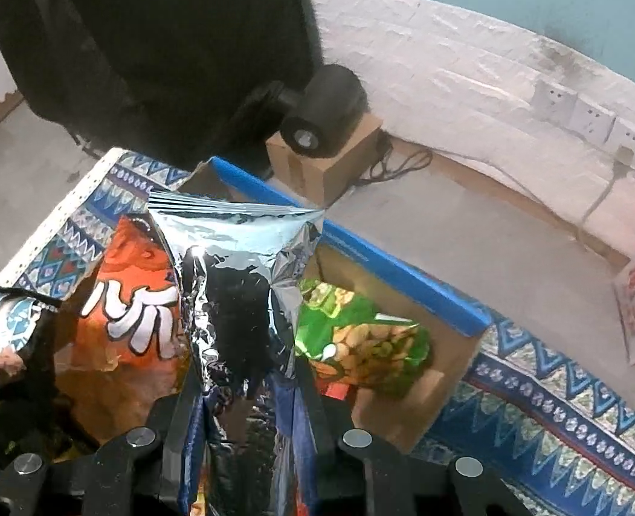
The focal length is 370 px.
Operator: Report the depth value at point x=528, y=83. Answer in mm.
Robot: Approx. 580 millimetres.
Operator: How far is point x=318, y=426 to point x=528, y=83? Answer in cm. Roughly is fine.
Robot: Approx. 75 centimetres.
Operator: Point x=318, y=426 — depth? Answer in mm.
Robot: Approx. 82 millimetres.
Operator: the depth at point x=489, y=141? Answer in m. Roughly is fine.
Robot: Approx. 0.75 metres.
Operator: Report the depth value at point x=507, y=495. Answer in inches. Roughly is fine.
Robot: Approx. 2 inches.
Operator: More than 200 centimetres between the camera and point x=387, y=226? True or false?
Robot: False.
